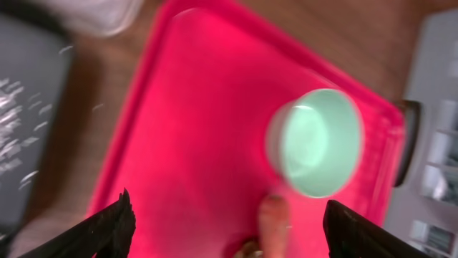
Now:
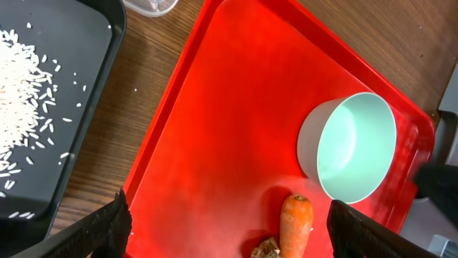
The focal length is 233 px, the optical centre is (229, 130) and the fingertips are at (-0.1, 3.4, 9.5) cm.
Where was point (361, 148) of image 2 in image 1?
[331, 144]
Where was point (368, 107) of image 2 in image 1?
[329, 103]
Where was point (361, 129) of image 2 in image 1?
[328, 126]
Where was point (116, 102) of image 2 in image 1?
[77, 121]
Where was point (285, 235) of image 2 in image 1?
[264, 235]
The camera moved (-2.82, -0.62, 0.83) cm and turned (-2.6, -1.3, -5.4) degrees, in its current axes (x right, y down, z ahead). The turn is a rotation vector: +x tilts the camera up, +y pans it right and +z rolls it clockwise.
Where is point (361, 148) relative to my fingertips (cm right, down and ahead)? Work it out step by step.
In image 1: (331, 144)
Lens distortion: small
With the camera's turn undone = (331, 144) rotated by (2.6, 1.3, 5.4) degrees = (336, 143)
Shift in x = 336 − 361 = -25 px
Pixels from centre = 336 − 229 = 107 px
Depth = (focal length × move right − pixels from centre × move ahead) / shift = (233 × (-2.82) − 107 × 0.83) / (-25) = (-657.06 − 88.81) / (-25) = -745.87 / (-25) = 29.8 cm
Right of the camera ≈ 17.1 cm
Down from the camera ≈ 2.4 cm
Offset = (right, down, depth) − fingertips = (17.1, 2.4, 29.8) − (-0.1, 3.4, 9.5) = (17.2, -1.0, 20.3) cm
Would closing now pinch that exact spot? no
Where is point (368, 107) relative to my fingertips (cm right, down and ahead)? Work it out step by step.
In image 1: (329, 103)
Lens distortion: small
With the camera's turn undone = (329, 103) rotated by (2.6, 1.3, 5.4) degrees = (339, 102)
Shift in x = 339 − 368 = -29 px
Pixels from centre = 339 − 229 = 110 px
Depth = (focal length × move right − pixels from centre × move ahead) / shift = (233 × (-2.82) − 110 × 0.83) / (-29) = (-657.06 − 91.3) / (-29) = -748.36 / (-29) = 25.8 cm
Right of the camera ≈ 15.6 cm
Down from the camera ≈ -2.6 cm
Offset = (right, down, depth) − fingertips = (15.6, -2.6, 25.8) − (-0.1, 3.4, 9.5) = (15.7, -6.0, 16.3) cm
Would closing now pinch that exact spot? no
